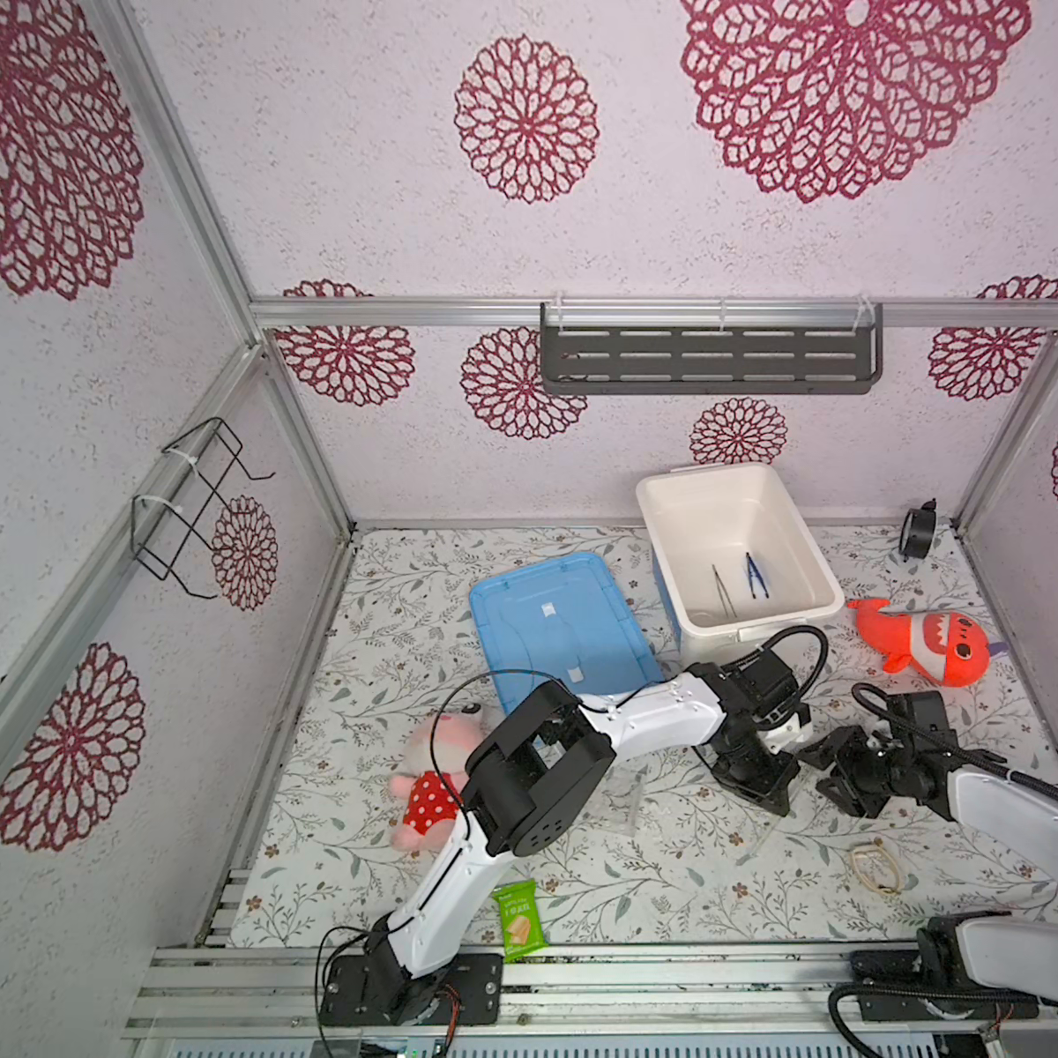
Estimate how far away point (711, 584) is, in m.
1.147
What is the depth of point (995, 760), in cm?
65.7
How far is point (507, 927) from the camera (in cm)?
79.3
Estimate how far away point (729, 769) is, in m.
0.803
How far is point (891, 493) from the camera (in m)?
1.260
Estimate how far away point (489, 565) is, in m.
1.180
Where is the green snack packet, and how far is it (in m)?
(523, 927), 0.786 m
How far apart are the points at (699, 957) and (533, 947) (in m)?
0.198
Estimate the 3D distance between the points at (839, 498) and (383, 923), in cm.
103.0
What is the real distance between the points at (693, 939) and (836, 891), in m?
0.192
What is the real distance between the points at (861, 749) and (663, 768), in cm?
27.1
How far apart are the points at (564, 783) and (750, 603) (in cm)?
64.6
